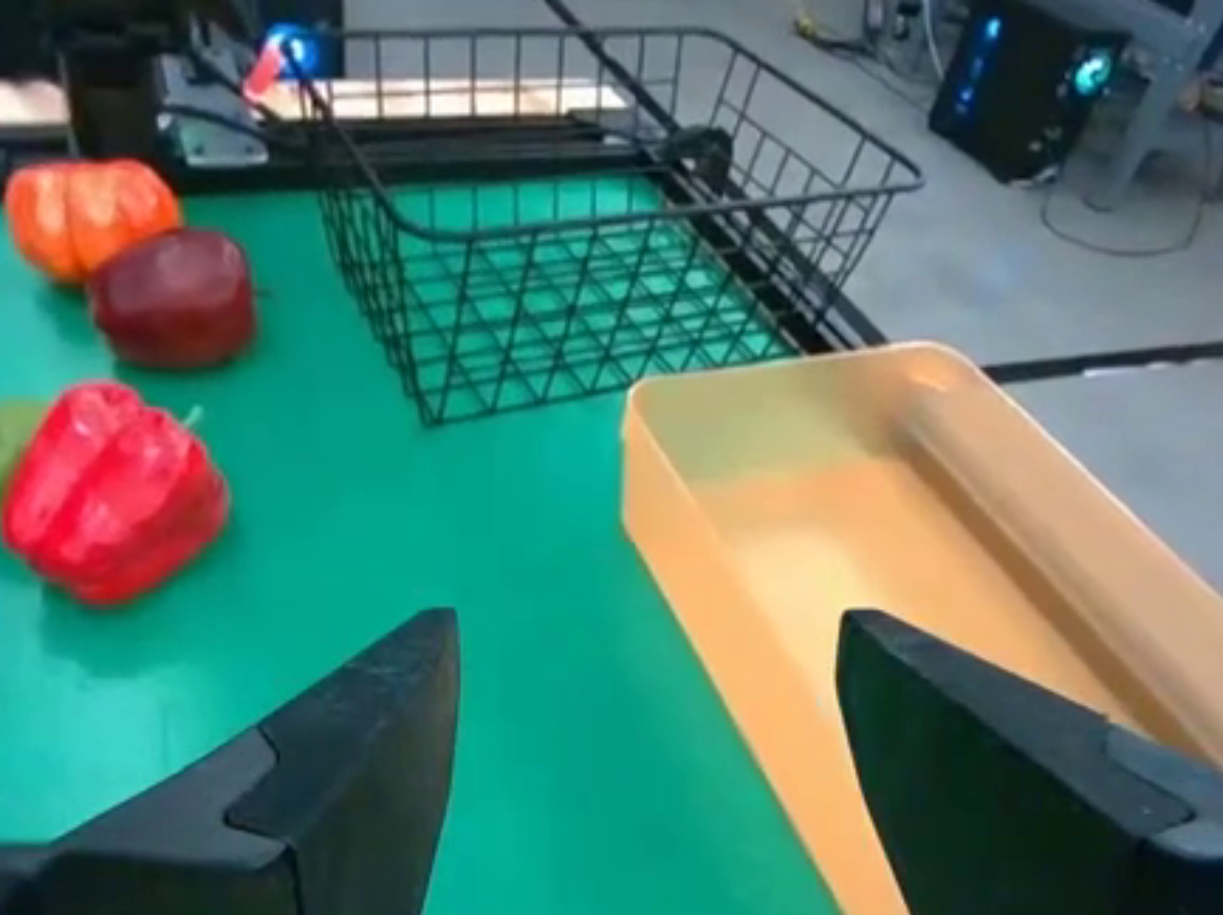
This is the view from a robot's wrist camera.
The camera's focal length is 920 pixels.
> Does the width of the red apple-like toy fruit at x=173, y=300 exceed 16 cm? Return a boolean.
false
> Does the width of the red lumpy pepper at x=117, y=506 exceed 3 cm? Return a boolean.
true
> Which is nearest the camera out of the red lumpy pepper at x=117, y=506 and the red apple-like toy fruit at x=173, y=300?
red lumpy pepper
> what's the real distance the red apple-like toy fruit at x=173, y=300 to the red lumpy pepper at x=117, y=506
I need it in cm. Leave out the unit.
13.7
